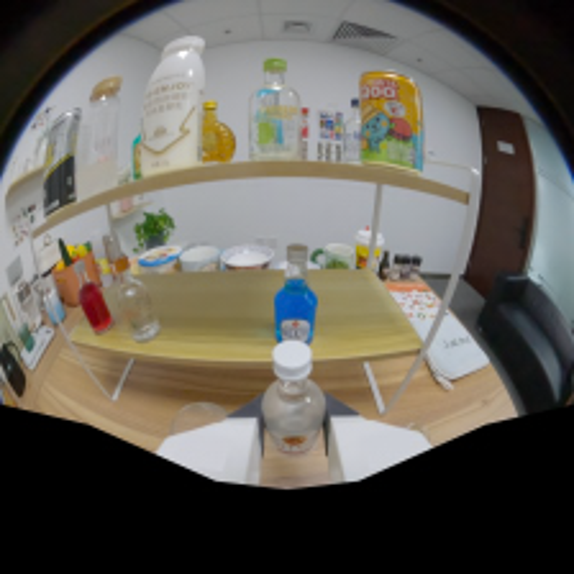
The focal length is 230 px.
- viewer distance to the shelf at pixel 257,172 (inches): 4.8
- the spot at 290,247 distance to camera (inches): 7.2
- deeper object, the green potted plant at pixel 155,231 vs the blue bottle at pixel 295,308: green potted plant
